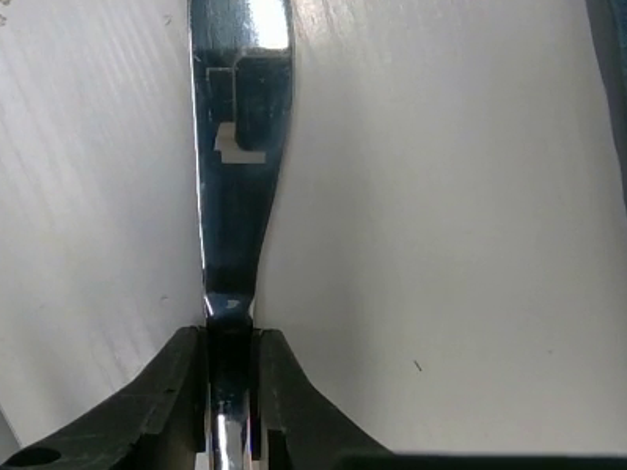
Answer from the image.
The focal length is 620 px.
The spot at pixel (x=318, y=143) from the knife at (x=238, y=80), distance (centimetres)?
About 2.3 centimetres.
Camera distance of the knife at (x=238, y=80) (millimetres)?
About 128 millimetres.
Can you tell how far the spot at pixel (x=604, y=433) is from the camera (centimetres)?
About 15.9 centimetres.
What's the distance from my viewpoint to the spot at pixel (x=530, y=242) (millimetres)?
About 147 millimetres.
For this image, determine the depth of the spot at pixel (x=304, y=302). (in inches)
About 5.8 inches.
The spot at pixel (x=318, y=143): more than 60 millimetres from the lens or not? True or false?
True.
